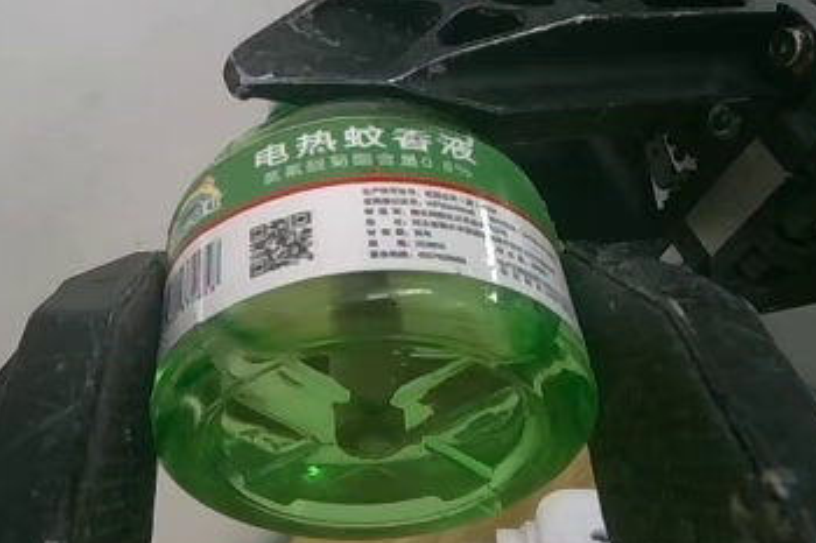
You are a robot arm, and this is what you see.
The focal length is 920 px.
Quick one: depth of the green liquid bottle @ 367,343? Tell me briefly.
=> The green liquid bottle @ 367,343 is at a depth of 7.6 cm.
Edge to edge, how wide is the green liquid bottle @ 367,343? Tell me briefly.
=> The true width of the green liquid bottle @ 367,343 is 3.7 cm.
